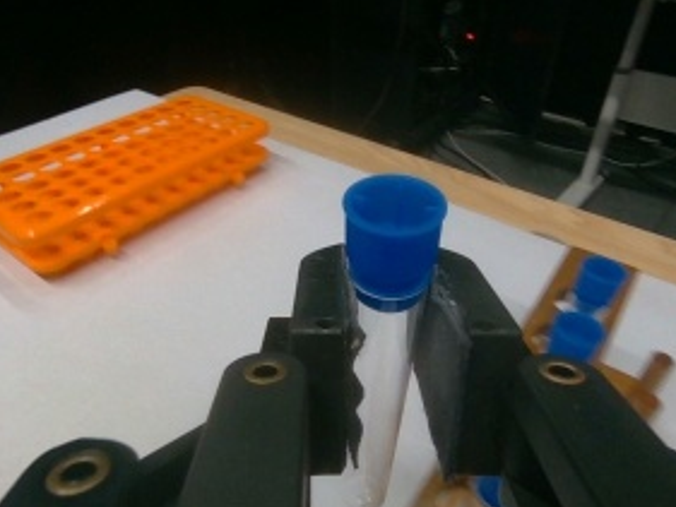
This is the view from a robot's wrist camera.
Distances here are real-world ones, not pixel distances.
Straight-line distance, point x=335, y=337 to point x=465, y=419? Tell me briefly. approx 0.02m
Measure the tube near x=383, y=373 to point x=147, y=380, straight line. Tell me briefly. Estimated: 0.26m.
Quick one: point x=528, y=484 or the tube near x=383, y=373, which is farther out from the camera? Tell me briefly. the tube near x=383, y=373
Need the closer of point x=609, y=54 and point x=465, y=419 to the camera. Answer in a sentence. Point x=465, y=419 sits closer.
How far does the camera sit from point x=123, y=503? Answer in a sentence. It's 0.05m away.
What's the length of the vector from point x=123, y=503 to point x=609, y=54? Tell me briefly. About 2.11m.
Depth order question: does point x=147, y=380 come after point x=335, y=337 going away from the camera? yes
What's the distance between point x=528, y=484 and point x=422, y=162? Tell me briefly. Around 0.53m, point to point.
